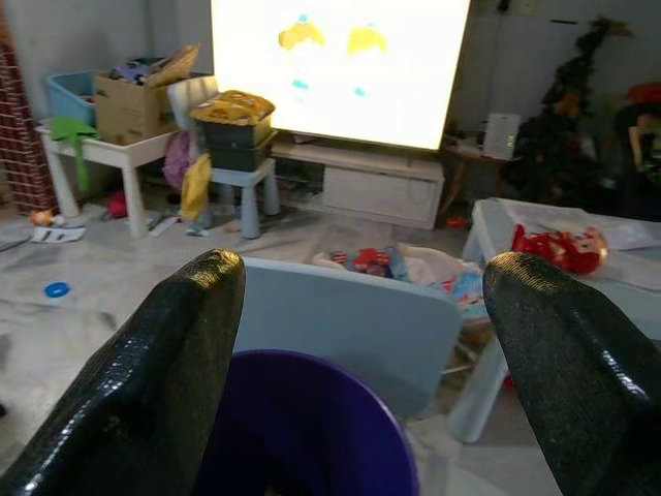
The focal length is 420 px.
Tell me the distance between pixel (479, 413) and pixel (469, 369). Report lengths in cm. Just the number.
25.8
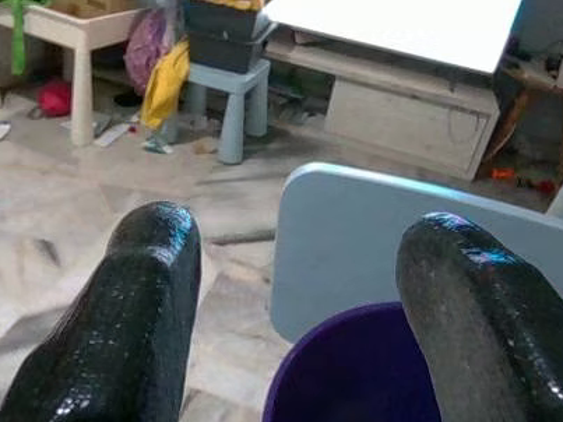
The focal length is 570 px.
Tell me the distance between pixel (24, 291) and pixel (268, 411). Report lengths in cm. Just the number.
98.0
